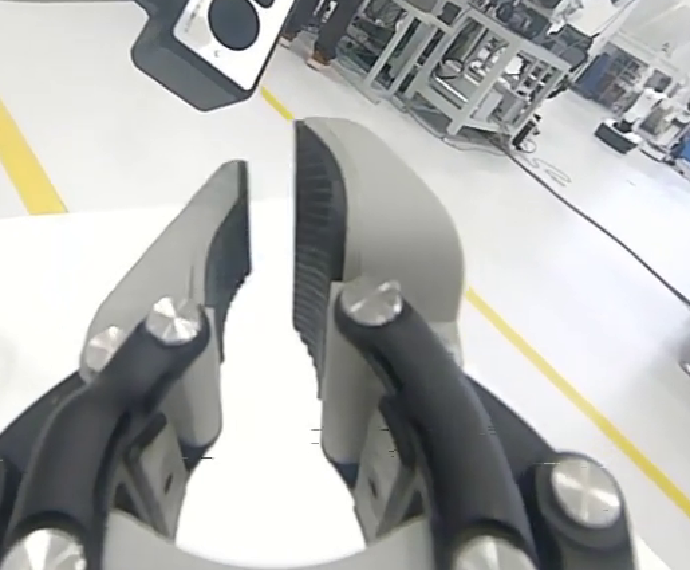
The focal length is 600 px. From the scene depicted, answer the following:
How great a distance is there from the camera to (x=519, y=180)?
13.675 feet

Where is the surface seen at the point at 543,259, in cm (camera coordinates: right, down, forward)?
(97.8, -17.3, 318.8)

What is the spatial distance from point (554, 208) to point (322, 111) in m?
1.85

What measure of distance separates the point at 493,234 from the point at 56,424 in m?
3.09

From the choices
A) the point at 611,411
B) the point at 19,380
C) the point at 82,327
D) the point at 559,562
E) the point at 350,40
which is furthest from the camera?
the point at 350,40

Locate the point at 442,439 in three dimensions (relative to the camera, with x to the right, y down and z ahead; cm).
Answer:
(1.1, 1.7, 7.7)

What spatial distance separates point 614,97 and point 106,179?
6.03m

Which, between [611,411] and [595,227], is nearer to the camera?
[611,411]

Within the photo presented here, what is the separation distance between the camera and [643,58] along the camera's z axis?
5.85m

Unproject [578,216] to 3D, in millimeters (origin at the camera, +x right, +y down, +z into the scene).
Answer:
(1567, -524, 4283)

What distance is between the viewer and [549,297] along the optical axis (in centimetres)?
283.4

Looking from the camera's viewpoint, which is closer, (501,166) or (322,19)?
(322,19)

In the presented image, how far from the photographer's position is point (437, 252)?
0.320 ft

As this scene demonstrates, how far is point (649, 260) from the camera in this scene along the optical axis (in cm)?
426.8

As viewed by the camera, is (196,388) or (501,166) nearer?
(196,388)

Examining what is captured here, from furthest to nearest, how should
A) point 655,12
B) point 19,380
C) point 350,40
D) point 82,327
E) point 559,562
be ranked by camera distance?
1. point 655,12
2. point 350,40
3. point 82,327
4. point 19,380
5. point 559,562

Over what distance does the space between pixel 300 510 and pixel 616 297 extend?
130.55 inches

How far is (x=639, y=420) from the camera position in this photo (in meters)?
2.39

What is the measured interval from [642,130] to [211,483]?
6.83 m

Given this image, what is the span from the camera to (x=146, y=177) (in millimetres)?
1678

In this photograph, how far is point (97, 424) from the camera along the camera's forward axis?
0.07 m

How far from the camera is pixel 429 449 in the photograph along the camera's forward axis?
7.7cm

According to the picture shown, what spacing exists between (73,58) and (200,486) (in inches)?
80.57
